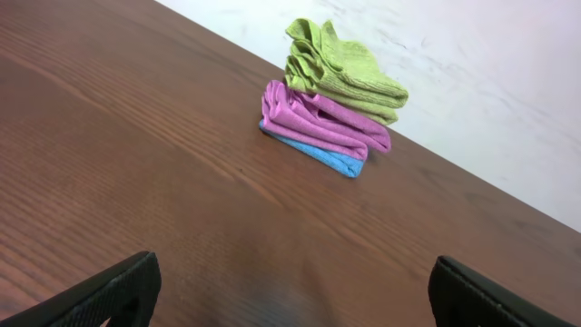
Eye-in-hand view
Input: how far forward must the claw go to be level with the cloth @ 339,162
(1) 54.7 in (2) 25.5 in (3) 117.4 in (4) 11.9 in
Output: 4
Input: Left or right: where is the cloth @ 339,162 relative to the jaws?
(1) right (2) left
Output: 1
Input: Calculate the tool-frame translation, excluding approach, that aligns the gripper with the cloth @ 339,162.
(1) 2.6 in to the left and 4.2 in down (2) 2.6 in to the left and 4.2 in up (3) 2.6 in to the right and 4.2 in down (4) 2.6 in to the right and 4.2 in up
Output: 3
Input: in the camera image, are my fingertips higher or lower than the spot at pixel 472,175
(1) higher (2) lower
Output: 2
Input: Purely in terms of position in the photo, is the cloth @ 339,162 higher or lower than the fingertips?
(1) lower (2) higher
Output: 2
